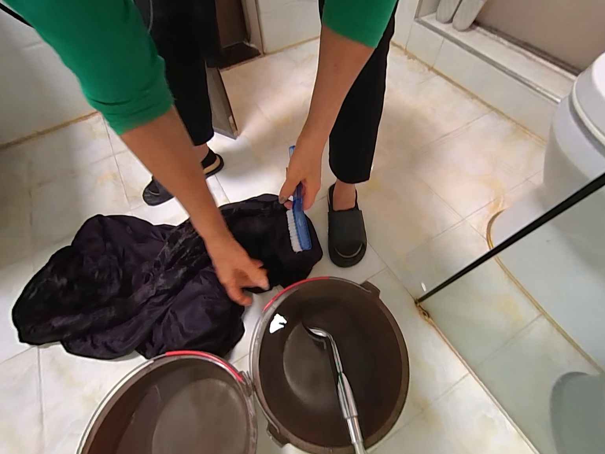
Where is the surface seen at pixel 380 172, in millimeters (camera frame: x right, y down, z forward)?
(267, -185, 882)

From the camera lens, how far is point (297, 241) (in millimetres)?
454

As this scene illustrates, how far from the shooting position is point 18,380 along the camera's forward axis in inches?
24.60

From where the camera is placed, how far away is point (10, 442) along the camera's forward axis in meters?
0.552

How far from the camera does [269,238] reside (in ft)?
2.296

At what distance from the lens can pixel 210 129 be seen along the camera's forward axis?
0.782 m

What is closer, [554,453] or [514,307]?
[554,453]

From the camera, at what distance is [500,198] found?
2.682ft

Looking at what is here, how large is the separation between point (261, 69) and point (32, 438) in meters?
1.428

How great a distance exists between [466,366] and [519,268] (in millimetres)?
405

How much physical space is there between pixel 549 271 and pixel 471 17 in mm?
1002

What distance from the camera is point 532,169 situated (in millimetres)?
852

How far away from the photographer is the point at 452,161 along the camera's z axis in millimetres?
883

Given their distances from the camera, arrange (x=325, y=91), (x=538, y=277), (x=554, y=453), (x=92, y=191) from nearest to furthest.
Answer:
(x=325, y=91) < (x=554, y=453) < (x=538, y=277) < (x=92, y=191)

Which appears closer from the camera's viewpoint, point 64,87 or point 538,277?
point 538,277

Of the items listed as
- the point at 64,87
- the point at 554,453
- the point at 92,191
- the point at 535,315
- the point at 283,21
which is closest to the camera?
the point at 554,453

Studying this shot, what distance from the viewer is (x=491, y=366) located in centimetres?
58.6

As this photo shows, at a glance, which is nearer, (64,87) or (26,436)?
(26,436)

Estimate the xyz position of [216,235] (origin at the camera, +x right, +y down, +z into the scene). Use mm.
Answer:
(-140, 13, 422)

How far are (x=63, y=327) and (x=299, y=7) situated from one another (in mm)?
1510

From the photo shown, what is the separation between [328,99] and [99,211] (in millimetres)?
854

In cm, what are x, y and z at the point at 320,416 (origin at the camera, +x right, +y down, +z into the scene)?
(3.6, 37.6, 51.0)

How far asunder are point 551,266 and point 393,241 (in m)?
0.413
